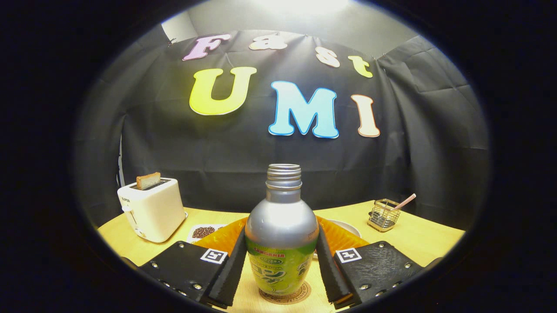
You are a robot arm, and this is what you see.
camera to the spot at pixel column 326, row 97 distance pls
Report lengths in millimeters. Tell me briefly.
Estimated at 606 millimeters.

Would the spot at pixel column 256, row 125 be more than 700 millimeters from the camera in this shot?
no

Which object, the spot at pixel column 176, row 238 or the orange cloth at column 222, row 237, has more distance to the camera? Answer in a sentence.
The spot at pixel column 176, row 238 is more distant.

